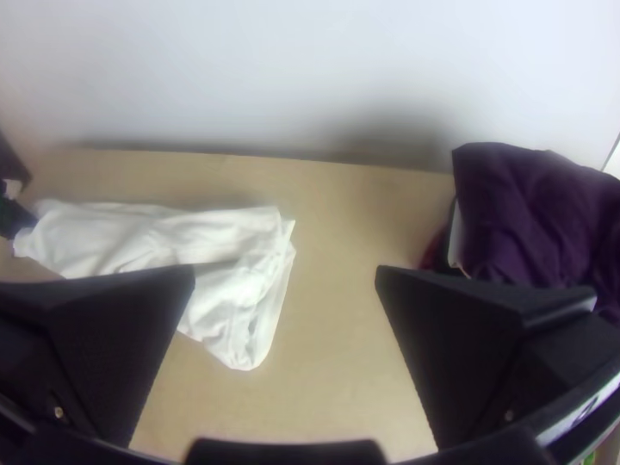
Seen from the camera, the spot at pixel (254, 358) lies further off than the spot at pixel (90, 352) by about 0.257 m.
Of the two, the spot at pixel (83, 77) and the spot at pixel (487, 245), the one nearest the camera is the spot at pixel (487, 245).
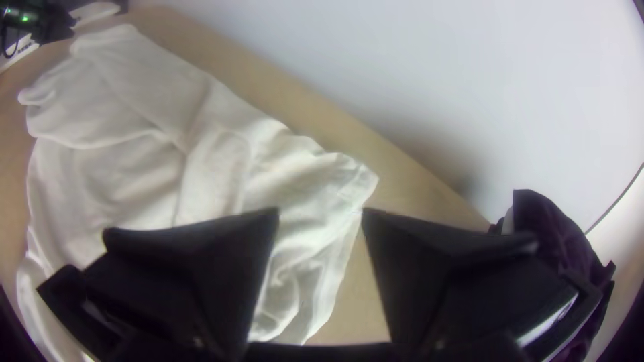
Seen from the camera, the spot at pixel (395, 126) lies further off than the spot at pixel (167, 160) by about 0.319 m.
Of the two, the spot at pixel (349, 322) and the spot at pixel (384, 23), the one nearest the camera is the spot at pixel (349, 322).
